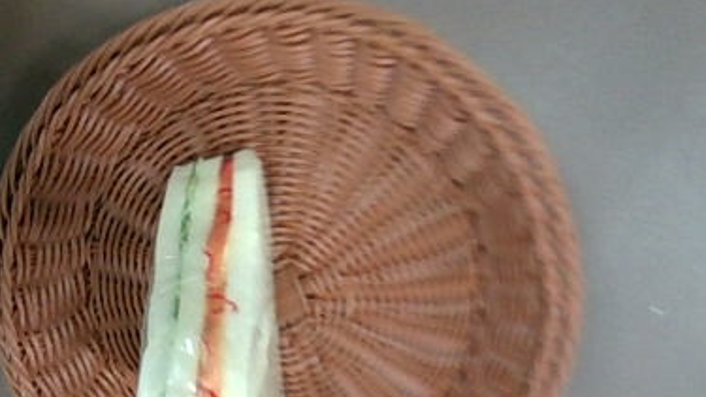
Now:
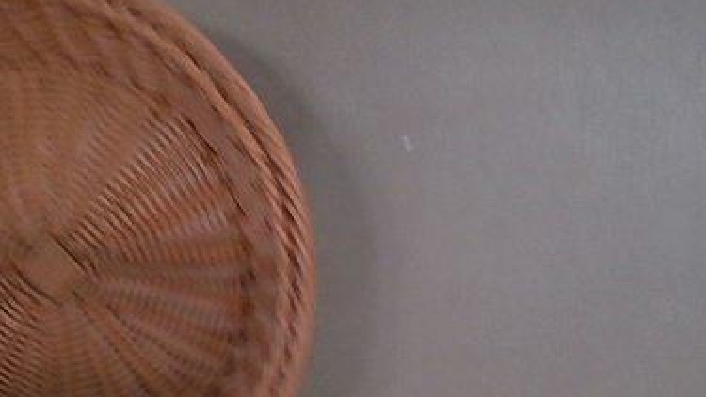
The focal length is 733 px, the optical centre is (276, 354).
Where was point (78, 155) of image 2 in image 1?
[349, 199]
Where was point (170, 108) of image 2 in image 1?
[460, 192]
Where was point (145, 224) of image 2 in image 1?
[388, 291]
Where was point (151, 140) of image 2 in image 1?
[428, 215]
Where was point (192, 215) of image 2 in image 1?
[436, 299]
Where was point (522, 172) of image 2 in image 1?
out of view
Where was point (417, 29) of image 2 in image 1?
out of view
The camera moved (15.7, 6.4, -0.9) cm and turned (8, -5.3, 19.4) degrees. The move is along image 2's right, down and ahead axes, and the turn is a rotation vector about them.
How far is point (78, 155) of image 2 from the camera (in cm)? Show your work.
Match in image 1: (349, 199)
Lens distortion: small
Without the rotation = (349, 199) rotated by (-8, 5.3, -19.4) degrees = (376, 274)
Shift in x = 376 - 78 = 298 px
Pixels from centre = 376 - 276 = 100 px
Depth = (focal length * move right - pixels from centre * move ahead) / shift = (733 * 15.7 - 100 * (-0.9)) / 298 = (11508.1 - (-90)) / 298 = 11598.1 / 298 = 38.9 cm
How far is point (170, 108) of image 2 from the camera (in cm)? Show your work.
Match in image 1: (460, 192)
Lens distortion: small
Without the rotation = (460, 192) rotated by (-8, 5.3, -19.4) degrees = (479, 230)
Shift in x = 479 - 170 = 309 px
Pixels from centre = 479 - 276 = 203 px
Depth = (focal length * move right - pixels from centre * move ahead) / shift = (733 * 15.7 - 203 * (-0.9)) / 309 = (11508.1 - (-182.7)) / 309 = 11690.8 / 309 = 37.8 cm
